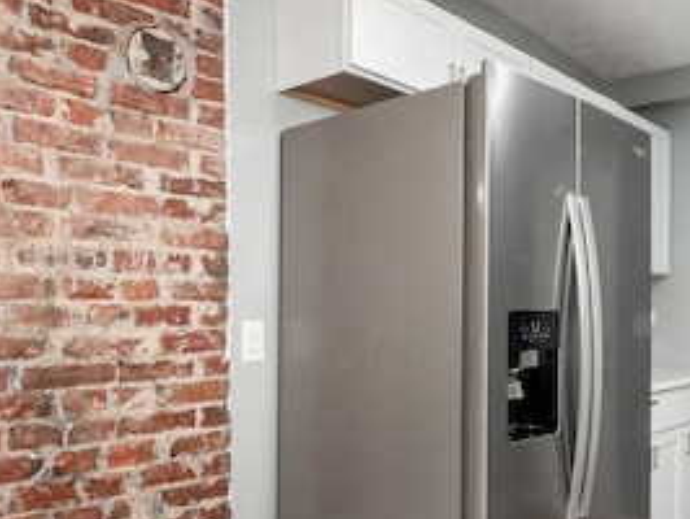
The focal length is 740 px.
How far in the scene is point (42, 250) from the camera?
1940 mm

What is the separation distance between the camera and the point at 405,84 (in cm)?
239

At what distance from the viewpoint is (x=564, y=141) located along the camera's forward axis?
204 centimetres

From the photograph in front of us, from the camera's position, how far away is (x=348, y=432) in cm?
211

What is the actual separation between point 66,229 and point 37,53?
412mm

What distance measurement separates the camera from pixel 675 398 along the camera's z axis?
2978mm

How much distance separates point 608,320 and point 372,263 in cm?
74

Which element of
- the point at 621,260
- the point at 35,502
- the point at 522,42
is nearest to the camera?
the point at 35,502

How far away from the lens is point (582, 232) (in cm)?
205

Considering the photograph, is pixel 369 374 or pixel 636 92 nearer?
pixel 369 374

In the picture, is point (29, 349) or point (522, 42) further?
point (522, 42)

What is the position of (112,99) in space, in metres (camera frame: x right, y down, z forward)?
(-0.56, -0.39, 2.11)

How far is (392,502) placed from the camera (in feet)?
6.43

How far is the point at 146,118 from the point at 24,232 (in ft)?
1.49

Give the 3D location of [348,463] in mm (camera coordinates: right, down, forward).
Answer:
(24, 587, 2096)

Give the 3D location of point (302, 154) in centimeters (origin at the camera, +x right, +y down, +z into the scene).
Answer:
(-10, -30, 236)

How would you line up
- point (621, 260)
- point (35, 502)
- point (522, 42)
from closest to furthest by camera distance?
point (35, 502), point (621, 260), point (522, 42)

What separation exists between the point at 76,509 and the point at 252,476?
1.77 feet

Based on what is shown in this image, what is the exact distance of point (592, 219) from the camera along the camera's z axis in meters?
2.12

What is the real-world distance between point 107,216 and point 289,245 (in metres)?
0.54

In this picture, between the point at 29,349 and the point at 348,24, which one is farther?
the point at 348,24

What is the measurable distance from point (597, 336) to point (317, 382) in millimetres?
840

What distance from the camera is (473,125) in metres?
1.87
